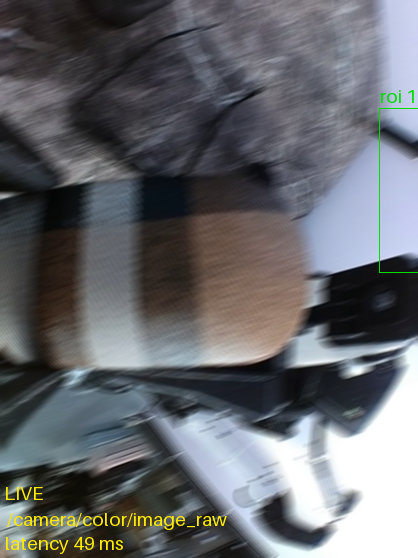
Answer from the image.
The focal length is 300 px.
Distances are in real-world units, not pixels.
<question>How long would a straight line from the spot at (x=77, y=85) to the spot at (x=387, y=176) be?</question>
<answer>723 millimetres</answer>
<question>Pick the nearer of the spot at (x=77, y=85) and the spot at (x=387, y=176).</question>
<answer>the spot at (x=77, y=85)</answer>
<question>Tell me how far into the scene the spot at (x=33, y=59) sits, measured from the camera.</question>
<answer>151 millimetres</answer>
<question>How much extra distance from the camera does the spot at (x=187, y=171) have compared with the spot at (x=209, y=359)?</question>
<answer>235 millimetres</answer>
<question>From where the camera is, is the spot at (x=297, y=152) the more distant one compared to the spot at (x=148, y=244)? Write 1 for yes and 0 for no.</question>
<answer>1</answer>
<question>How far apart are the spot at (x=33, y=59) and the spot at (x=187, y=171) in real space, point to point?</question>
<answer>202 millimetres</answer>
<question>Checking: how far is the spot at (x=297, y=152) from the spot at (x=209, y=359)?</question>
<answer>440 millimetres</answer>
